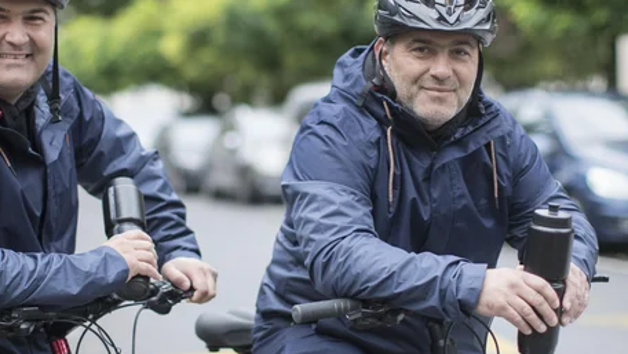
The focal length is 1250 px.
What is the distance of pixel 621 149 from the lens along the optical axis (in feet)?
43.2

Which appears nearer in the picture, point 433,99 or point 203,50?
point 433,99

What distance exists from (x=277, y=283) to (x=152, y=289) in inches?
19.2

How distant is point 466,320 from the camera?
332 cm

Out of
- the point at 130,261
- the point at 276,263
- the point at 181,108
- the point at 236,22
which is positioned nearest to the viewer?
the point at 130,261

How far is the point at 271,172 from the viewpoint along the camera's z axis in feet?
65.2

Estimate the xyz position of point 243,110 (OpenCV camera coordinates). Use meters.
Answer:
(-1.23, -1.14, 21.66)

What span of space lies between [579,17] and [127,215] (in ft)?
46.6

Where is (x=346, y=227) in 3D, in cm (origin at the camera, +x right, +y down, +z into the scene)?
(8, 12, 303)

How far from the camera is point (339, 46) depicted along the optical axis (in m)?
32.9

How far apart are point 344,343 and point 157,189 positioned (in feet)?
2.32

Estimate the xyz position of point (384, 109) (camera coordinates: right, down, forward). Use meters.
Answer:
(0.18, -0.17, 3.25)

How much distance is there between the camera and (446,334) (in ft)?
10.3

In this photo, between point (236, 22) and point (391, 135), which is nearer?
point (391, 135)

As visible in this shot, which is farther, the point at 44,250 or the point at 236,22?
the point at 236,22

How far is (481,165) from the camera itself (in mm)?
3311

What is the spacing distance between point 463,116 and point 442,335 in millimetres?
588

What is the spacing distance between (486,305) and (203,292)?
2.59 ft

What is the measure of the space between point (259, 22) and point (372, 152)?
3111 centimetres

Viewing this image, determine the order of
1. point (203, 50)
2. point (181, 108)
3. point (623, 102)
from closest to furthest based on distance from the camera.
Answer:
1. point (623, 102)
2. point (203, 50)
3. point (181, 108)

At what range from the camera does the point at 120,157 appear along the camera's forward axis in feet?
11.5

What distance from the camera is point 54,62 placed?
129 inches

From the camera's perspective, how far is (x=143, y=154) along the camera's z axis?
3571mm
